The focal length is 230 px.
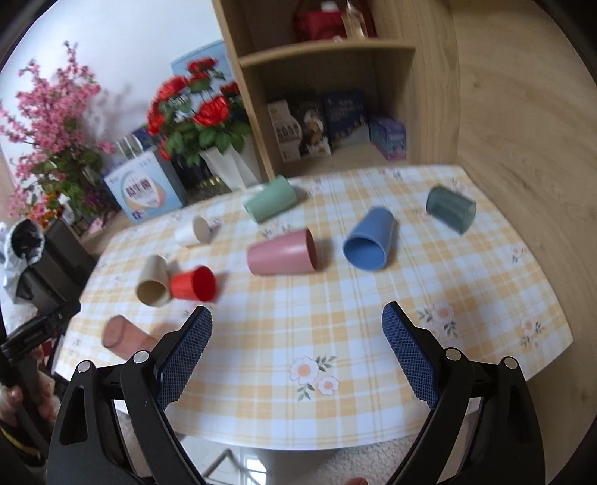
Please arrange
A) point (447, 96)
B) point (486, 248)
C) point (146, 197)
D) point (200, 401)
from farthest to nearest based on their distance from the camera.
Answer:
point (146, 197), point (447, 96), point (486, 248), point (200, 401)

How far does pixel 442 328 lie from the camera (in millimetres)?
262

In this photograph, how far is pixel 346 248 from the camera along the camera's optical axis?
362mm

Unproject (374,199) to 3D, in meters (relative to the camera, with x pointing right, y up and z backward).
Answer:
(0.178, 0.108, -0.490)

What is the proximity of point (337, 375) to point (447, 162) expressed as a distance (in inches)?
24.74

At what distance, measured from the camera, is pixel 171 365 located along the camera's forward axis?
7.0cm

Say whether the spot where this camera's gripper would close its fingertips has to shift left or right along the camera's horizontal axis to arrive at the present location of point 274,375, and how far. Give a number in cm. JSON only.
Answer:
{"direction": "left", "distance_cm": 2.8}

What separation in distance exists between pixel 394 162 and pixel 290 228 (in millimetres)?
422

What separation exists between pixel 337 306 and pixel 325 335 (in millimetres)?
50

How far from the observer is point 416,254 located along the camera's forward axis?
362mm

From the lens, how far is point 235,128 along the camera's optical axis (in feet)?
1.50

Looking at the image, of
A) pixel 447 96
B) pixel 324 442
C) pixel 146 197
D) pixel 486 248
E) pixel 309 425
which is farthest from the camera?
pixel 146 197

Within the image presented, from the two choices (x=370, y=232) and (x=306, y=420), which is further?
(x=370, y=232)

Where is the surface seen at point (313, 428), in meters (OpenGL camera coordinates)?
(0.023, -0.217, -0.215)

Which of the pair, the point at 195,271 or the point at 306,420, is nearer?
the point at 306,420

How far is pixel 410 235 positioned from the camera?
1.297 ft

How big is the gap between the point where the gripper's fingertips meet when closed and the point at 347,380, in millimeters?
190

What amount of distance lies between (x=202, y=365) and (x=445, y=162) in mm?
757

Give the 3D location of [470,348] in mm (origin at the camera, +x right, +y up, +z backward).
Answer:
(242, -139, -226)

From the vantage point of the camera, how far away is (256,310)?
0.36m

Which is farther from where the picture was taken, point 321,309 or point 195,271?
point 195,271

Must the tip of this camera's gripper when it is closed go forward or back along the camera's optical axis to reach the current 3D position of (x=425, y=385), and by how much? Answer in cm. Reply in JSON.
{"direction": "back", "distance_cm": 6.6}

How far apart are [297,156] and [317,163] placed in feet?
0.26

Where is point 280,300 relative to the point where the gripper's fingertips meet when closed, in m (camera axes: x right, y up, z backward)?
(-0.023, -0.047, -0.232)

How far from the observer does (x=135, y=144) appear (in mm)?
655

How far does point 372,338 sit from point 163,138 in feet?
2.06

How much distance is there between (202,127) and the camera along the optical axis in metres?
0.44
